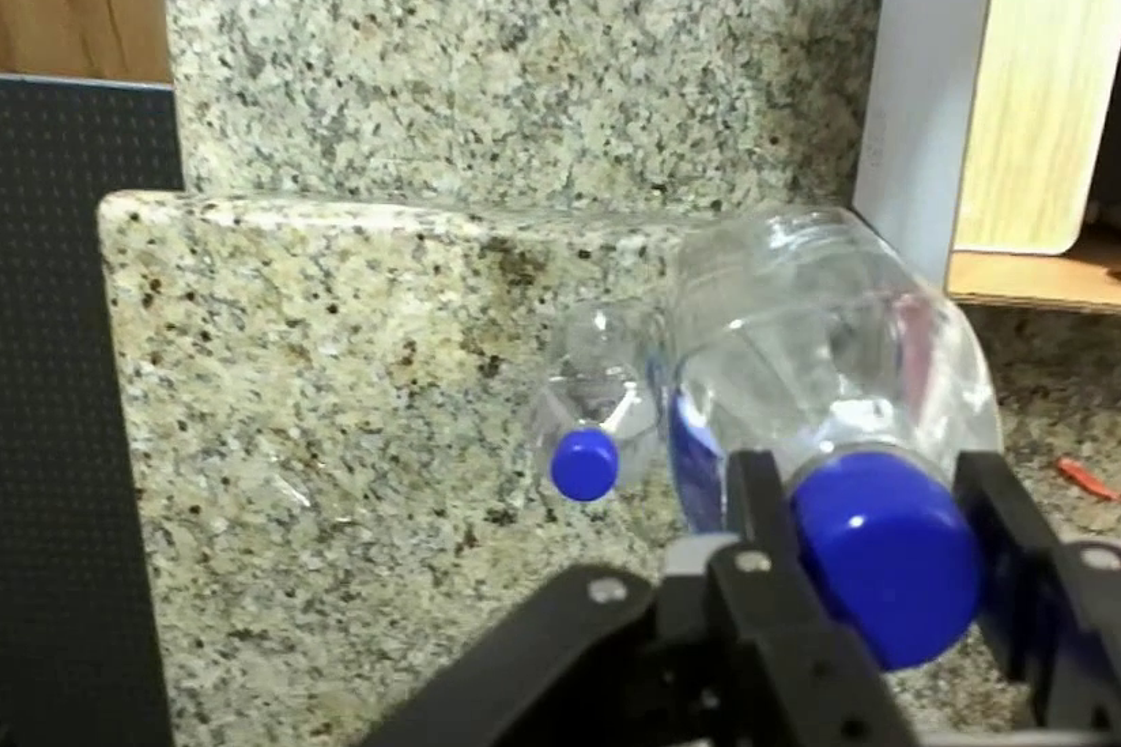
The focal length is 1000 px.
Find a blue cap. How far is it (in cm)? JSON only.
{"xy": [890, 544], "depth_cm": 14.3}
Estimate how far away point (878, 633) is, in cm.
14.6
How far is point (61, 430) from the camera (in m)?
1.64
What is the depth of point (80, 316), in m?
1.57
